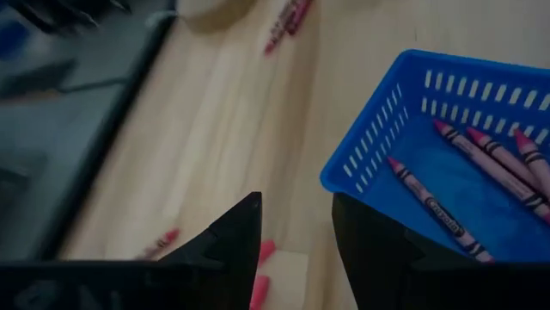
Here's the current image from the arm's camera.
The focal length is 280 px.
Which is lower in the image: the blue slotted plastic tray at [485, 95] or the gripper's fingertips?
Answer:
The gripper's fingertips are lower in the image.
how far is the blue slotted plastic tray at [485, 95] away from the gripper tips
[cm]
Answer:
14.8 cm in a straight line.
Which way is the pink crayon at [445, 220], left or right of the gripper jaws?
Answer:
Right for the pink crayon at [445, 220].
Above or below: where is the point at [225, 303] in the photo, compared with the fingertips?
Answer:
In the photo, the point at [225, 303] is below the fingertips.
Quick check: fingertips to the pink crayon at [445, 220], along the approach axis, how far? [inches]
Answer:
Roughly 2.1 in ahead of the tips.
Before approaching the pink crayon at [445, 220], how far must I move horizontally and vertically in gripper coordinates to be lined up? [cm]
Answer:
You'd move 9.6 cm to the right and 4.1 cm down.
